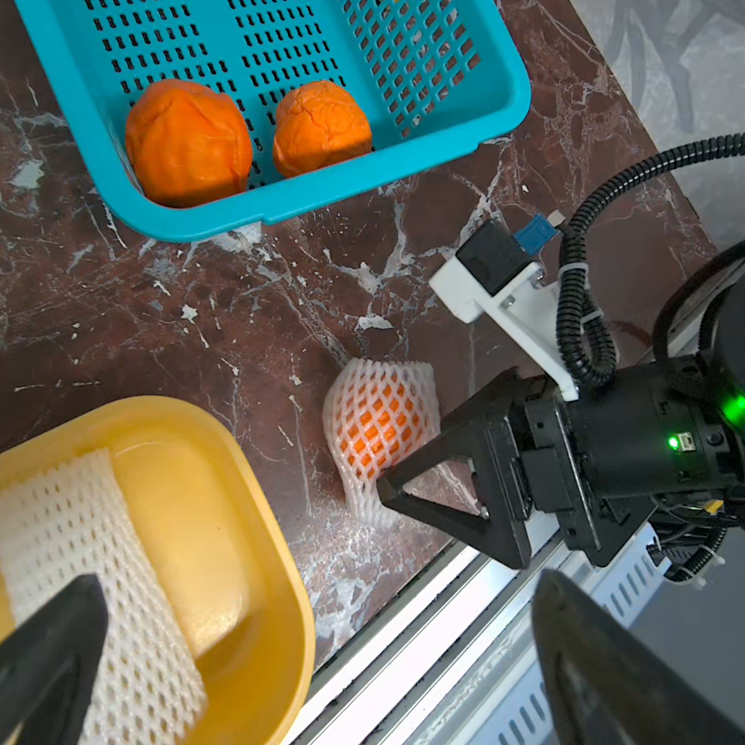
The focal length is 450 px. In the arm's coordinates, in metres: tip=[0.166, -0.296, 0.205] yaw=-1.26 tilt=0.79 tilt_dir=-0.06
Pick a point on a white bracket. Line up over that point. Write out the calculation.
White bracket: pixel (512, 310)
Going straight down, the gripper lands at: (208, 513)
Offset right in the picture ≈ 0.129 m
Offset up in the picture ≈ 0.094 m
Picture right, in the arm's axes = (cos(yaw), sin(yaw)) = (cos(-1.26), sin(-1.26)) = (0.306, -0.952)
Picture up, in the arm's axes = (-sin(yaw), cos(yaw)) = (0.952, 0.306)
Move = offset right × picture right + offset up × picture up = 0.129 × (0.306, -0.952) + 0.094 × (0.952, 0.306) = (0.129, -0.094) m
Target = tip + move = (0.166, -0.296) + (0.129, -0.094) = (0.295, -0.390) m
Distance to move = √(0.129² + (-0.094)²) = 0.160 m
Lined up already (within 0.02 m)? 0.160 ≥ 0.02, so no
